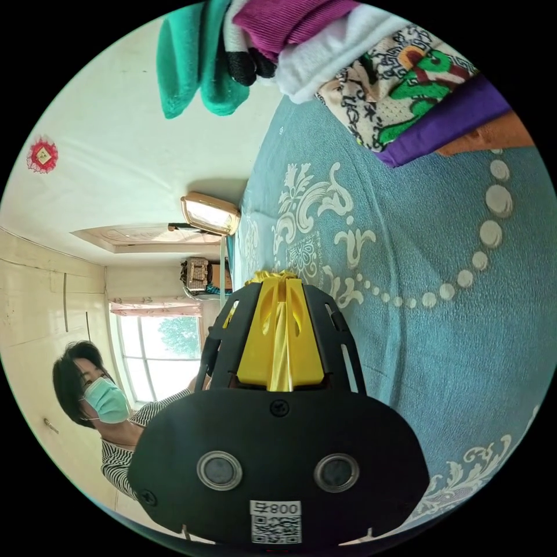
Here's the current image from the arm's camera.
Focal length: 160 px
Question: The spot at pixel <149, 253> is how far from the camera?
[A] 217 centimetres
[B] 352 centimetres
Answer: [A] 217 centimetres

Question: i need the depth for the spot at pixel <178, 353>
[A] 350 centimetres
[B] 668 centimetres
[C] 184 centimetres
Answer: [A] 350 centimetres

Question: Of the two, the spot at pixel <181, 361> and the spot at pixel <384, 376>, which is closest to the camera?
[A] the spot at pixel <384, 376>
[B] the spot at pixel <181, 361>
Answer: [A] the spot at pixel <384, 376>

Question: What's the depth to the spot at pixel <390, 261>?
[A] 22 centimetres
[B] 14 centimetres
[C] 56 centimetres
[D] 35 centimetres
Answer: [B] 14 centimetres

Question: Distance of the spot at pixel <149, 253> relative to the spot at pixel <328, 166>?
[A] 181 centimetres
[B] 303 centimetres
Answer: [B] 303 centimetres

